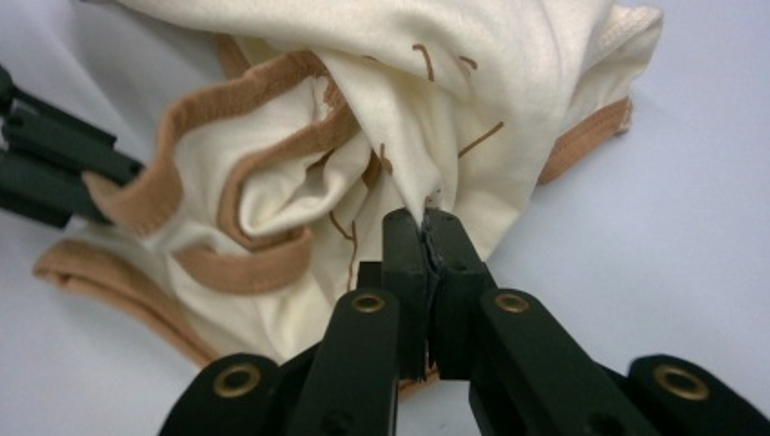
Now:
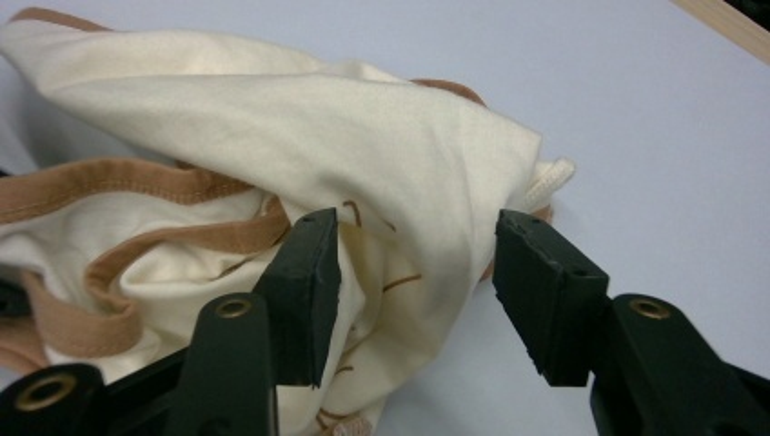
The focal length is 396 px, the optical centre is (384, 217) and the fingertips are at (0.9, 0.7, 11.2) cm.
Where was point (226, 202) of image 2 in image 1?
[281, 102]
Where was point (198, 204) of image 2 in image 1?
[257, 109]
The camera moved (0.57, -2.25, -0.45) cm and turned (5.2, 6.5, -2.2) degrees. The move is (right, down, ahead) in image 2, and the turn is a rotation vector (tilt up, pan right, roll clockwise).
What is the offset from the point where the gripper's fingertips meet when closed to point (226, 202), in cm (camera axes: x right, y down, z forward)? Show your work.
Match in image 1: (281, 102)
Lens distortion: small
Corrected for the turn = (281, 102) rotated by (-5.2, -6.5, 2.2) degrees = (238, 132)
Shift in y = 132 - 202 = -70 px
Pixels from centre = 132 - 217 = -85 px
Depth = (focal length * move down - pixels from centre * move ahead) / shift = (396 * (-2.25) - (-85) * (-0.45)) / (-70) = (-891 - 38.25) / (-70) = -929.25 / (-70) = 13.3 cm
Right of the camera = (x - centre x) * depth / focal length = (226 - 384) * 13.3 / 396 = -5.3 cm
Down from the camera = (y - centre y) * depth / focal length = (202 - 217) * 13.3 / 396 = -0.5 cm
From the fingertips = (right, down, depth) - fingertips = (-5.3, -0.5, 13.3) - (0.9, 0.7, 11.2) = (-6.2, -1.2, 2.1) cm
Between the fingers? no
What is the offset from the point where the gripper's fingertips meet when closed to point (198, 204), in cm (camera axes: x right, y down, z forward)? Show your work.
Match in image 1: (257, 109)
Lens distortion: small
Corrected for the turn = (257, 109) rotated by (-5.2, -6.5, 2.2) degrees = (212, 137)
Shift in y = 137 - 204 = -67 px
Pixels from centre = 137 - 217 = -80 px
Depth = (focal length * move down - pixels from centre * move ahead) / shift = (396 * (-2.25) - (-80) * (-0.45)) / (-67) = (-891 - 36) / (-67) = -927 / (-67) = 13.8 cm
Right of the camera = (x - centre x) * depth / focal length = (198 - 384) * 13.8 / 396 = -6.5 cm
Down from the camera = (y - centre y) * depth / focal length = (204 - 217) * 13.8 / 396 = -0.5 cm
From the fingertips = (right, down, depth) - fingertips = (-6.5, -0.5, 13.8) - (0.9, 0.7, 11.2) = (-7.4, -1.2, 2.6) cm
Between the fingers? no
